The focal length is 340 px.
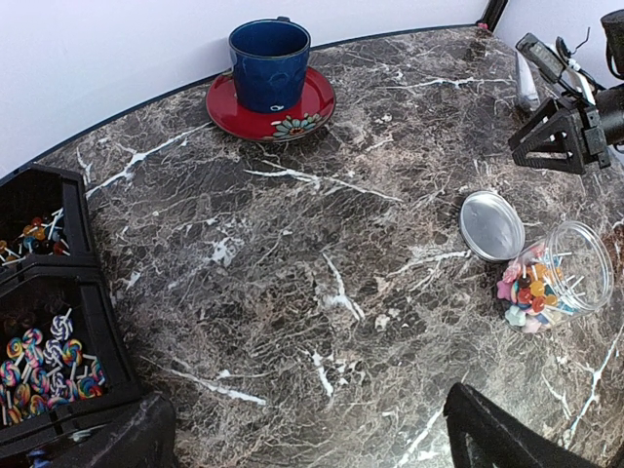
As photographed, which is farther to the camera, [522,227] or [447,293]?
[522,227]

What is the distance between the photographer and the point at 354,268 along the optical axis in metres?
0.31

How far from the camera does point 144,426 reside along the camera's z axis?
7.3 centimetres

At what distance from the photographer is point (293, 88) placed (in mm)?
354

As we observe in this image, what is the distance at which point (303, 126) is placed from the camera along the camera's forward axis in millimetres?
369

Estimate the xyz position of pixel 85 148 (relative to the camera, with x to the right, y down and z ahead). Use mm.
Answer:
(-277, -111, 354)

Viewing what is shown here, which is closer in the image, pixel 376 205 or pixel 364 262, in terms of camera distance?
pixel 364 262

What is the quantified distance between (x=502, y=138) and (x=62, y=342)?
587mm

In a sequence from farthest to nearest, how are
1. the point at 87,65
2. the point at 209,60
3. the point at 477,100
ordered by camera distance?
1. the point at 477,100
2. the point at 209,60
3. the point at 87,65

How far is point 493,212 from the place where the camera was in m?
0.35

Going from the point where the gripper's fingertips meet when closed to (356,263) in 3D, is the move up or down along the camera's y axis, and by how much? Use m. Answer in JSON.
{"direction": "up", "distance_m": 0.028}

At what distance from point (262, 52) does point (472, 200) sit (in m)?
0.30

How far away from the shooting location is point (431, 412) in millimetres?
252

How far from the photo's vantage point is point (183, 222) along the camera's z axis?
0.32 metres

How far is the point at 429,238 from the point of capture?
0.33 metres

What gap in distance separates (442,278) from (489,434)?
26.2 centimetres

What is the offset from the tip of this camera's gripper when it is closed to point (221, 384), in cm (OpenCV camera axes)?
(-7.0, 7.0, 16.2)

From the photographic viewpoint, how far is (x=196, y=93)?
0.40 metres

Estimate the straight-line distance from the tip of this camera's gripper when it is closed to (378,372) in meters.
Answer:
0.20

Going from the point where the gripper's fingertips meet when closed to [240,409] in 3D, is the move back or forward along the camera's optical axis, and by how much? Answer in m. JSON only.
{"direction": "forward", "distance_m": 0.155}

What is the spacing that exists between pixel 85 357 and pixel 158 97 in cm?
33.7

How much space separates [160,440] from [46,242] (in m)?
0.31

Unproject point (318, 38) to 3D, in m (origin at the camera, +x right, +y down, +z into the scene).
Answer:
(0.024, -0.316, 0.473)

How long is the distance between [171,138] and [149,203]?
9.0 centimetres

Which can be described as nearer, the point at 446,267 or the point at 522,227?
the point at 446,267

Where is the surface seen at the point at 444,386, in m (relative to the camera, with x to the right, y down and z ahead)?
(0.127, 0.136, 0.263)

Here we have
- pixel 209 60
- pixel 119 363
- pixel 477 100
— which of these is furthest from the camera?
pixel 477 100
